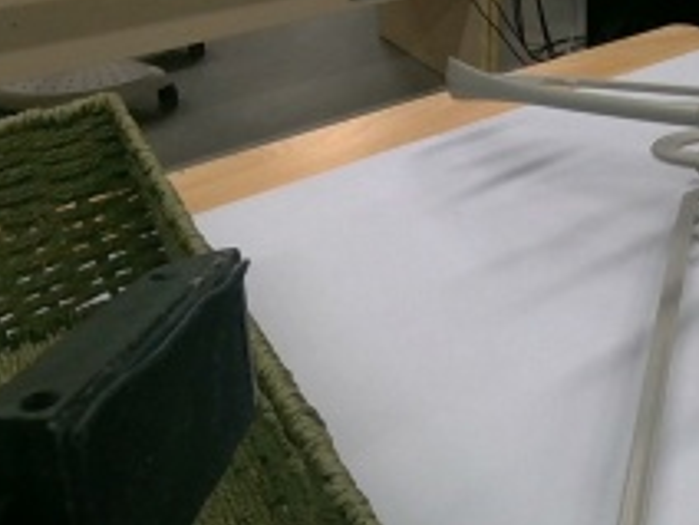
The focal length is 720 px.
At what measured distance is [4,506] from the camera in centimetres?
6.5

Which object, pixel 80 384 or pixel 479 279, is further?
pixel 479 279

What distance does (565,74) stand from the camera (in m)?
0.630

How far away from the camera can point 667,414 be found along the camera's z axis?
1.036 feet

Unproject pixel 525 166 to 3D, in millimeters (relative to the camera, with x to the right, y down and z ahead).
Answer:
(126, -68, 495)

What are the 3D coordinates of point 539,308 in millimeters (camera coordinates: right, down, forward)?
(104, 25, 381)

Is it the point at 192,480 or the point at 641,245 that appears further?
the point at 641,245

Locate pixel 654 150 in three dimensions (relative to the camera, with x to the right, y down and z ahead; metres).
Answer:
(0.208, -0.077, 0.460)

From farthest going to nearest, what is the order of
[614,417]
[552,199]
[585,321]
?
[552,199], [585,321], [614,417]

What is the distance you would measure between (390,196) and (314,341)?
13.7 cm

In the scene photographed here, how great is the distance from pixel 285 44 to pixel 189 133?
22.35 inches

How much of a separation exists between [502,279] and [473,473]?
131mm

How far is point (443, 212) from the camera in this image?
45.9cm

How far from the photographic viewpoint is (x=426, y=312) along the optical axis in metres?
0.389

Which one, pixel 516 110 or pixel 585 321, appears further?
pixel 516 110

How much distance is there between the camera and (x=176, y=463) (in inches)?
3.12

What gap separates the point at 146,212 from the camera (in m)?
0.395

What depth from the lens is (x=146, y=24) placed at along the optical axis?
144.6cm

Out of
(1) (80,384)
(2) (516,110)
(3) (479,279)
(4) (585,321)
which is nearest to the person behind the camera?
(1) (80,384)

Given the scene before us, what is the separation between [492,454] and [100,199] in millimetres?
228

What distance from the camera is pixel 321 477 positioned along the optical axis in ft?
0.585

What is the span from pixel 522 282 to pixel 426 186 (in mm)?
116

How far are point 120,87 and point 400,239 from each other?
1586 millimetres
